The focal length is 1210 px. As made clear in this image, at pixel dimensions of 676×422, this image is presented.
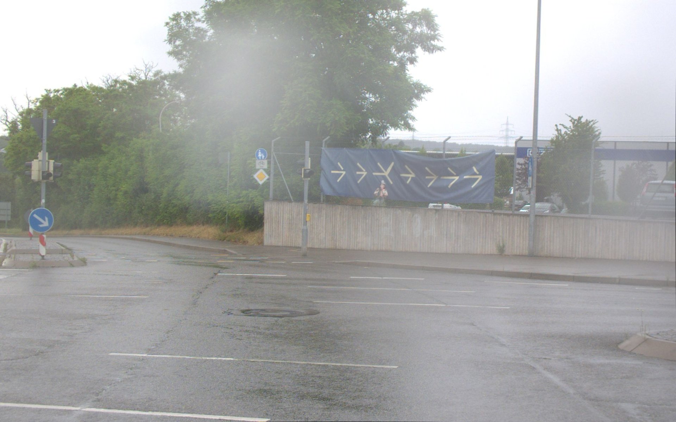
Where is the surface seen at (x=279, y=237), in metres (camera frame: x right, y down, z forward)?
(-1.87, 1.03, 40.10)

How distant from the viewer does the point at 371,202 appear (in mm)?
42495

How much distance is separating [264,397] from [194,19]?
43863 mm

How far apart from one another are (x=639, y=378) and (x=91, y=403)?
4954 millimetres

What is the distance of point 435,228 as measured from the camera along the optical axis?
35150 mm

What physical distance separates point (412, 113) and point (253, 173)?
7074 millimetres

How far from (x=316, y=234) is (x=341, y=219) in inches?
140

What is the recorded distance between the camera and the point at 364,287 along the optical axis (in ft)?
72.0

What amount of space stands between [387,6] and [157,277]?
20572mm

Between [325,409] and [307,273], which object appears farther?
[307,273]

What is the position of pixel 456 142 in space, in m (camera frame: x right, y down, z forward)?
(3.48, -1.84, 34.88)

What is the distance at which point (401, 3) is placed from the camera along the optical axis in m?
45.4

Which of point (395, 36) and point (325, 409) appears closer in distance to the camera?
point (325, 409)

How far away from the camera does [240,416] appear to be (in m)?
8.66

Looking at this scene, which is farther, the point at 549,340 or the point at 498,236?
the point at 498,236

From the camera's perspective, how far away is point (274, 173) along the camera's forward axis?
40820 mm

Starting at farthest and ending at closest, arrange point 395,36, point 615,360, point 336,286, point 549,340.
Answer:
point 395,36, point 336,286, point 549,340, point 615,360

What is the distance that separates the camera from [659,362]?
508 inches

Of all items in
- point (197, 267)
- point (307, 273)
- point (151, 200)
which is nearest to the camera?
point (307, 273)

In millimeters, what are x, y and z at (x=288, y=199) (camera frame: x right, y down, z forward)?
(-1556, -222, 39671)

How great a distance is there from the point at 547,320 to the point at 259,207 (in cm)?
3007

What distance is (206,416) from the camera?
342 inches

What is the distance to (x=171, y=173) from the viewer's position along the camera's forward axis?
67.0 m
